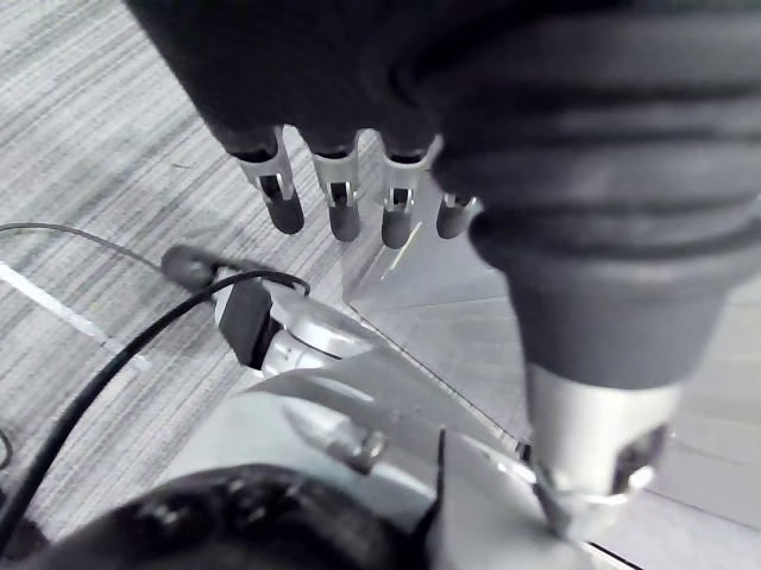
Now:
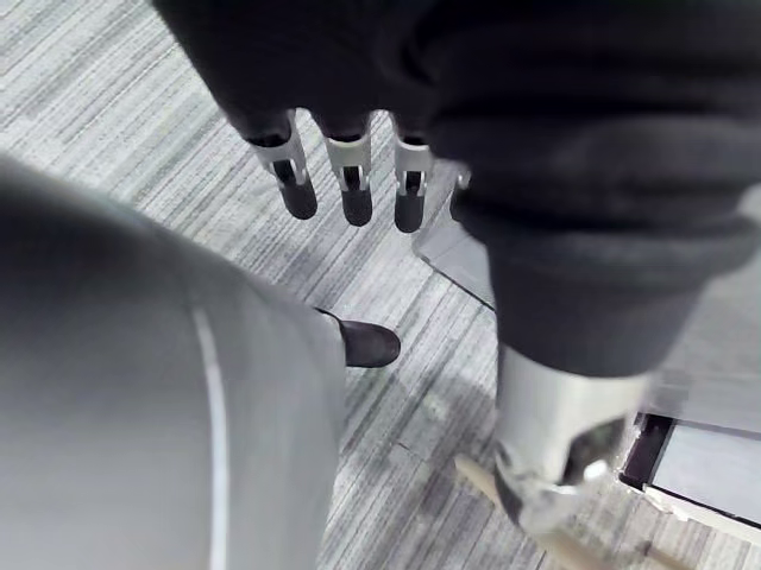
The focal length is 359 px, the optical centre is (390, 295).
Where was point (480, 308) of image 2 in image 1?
[396, 350]
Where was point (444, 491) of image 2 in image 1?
hidden
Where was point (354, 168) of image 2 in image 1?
moved
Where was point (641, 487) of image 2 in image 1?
hidden
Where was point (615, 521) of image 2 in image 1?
hidden
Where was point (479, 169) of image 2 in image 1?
on the gripper
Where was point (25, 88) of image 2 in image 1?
out of view
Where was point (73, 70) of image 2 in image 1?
out of view
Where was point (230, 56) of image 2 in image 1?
on the gripper
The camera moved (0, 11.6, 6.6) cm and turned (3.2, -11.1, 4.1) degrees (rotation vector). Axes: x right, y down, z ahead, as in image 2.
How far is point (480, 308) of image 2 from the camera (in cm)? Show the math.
Match in image 1: (396, 350)
Lens distortion: small
Corrected for the turn = (396, 350) rotated by (-3.2, 11.1, -4.1) degrees = (472, 369)
Shift in y = 369 - 308 = 61 px
Pixels from centre = 369 - 295 = 74 px
Depth = (focal length · move down - pixels from centre · move ahead) / shift = (359 · 11.6 - 74 · 6.6) / 61 = (4164.4 - 488.4) / 61 = 3676 / 61 = 60.3 cm
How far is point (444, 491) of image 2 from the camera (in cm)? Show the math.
Match in image 1: hidden, so can't triangulate
Estimated depth ≈ 53.2 cm
